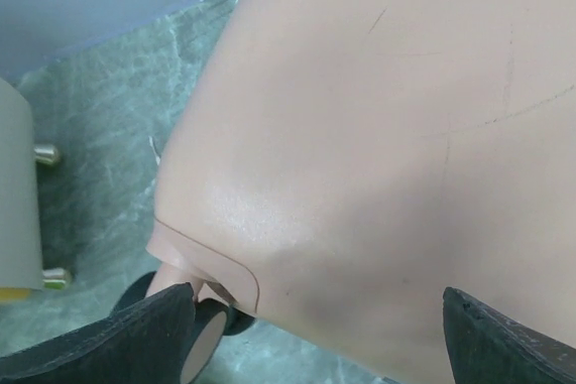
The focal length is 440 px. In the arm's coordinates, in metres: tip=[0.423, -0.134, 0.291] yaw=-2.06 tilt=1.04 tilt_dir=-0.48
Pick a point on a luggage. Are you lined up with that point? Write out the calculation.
Luggage: pixel (472, 151)
Spot straight below the gripper: (323, 299)
Error right in the image ≈ 0.067 m
Error up in the image ≈ 0.067 m
Image right, in the arm's axes = (cos(yaw), sin(yaw)) = (cos(-2.06), sin(-2.06)) = (-0.470, -0.883)
Image up, in the arm's axes = (-sin(yaw), cos(yaw)) = (0.883, -0.470)
Move = error right * image right + error up * image up = 0.067 * (-0.470, -0.883) + 0.067 * (0.883, -0.470) = (0.028, -0.091) m
Target = tip + move = (0.423, -0.134) + (0.028, -0.091) = (0.451, -0.225) m
Length of the move = sqrt(0.028^2 + (-0.091)^2) = 0.095 m
Lined up (within 0.02 m)? 0.095 >= 0.02, so no
